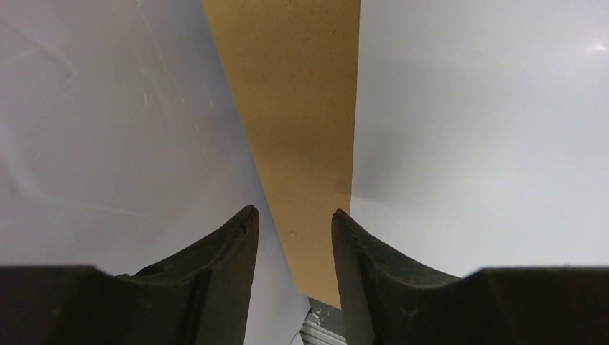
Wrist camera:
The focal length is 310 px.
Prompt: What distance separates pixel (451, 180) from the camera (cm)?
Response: ~12.9 centimetres

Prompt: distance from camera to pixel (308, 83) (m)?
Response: ~0.127 metres

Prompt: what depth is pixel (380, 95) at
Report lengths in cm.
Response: ~11.8 centimetres

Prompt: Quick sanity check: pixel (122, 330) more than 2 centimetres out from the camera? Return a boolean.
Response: True

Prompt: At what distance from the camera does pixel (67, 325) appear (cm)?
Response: ~3.1 centimetres

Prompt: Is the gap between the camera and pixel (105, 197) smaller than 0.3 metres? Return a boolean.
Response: True

